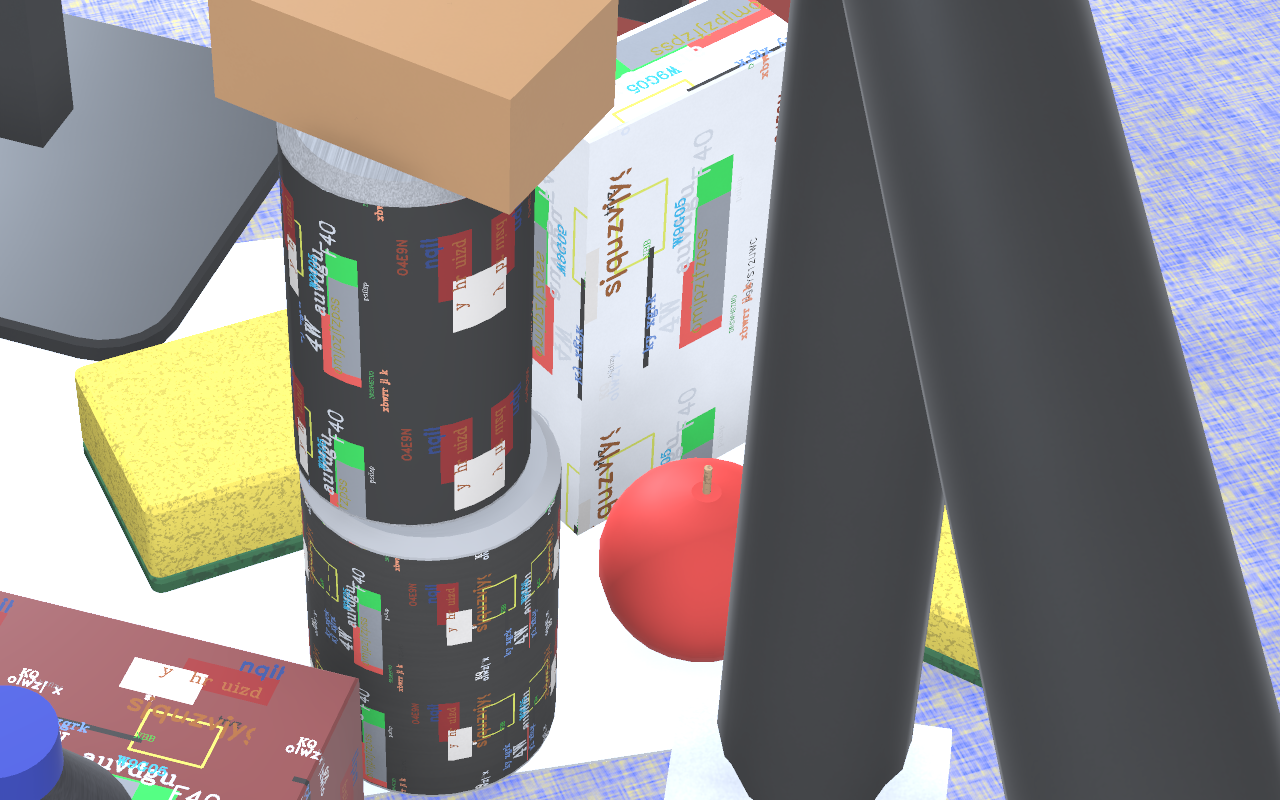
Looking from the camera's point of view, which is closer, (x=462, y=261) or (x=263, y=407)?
(x=462, y=261)

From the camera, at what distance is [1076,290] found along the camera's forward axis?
50.6 centimetres

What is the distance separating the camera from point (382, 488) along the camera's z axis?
2.705 feet

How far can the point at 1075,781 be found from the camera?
1.503 feet

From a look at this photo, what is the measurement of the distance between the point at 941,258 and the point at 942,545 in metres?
0.447

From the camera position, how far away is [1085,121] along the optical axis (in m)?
0.531

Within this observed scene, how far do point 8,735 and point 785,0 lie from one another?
43.3cm

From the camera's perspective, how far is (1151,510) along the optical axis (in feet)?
1.576

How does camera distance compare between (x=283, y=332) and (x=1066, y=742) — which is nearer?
(x=1066, y=742)

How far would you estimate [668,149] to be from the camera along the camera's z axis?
0.908 metres

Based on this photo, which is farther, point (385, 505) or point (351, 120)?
point (385, 505)

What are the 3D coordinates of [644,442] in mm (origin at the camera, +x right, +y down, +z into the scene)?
(1, 14, 987)

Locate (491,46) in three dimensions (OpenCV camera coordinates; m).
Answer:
(-0.036, -0.086, 0.739)

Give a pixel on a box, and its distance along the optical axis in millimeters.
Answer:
[658,254], 934 millimeters

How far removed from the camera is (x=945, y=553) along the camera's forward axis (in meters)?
0.957

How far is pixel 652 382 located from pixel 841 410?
0.336 m

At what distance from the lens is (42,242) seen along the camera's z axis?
42.32 inches

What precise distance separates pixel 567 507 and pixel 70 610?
183mm
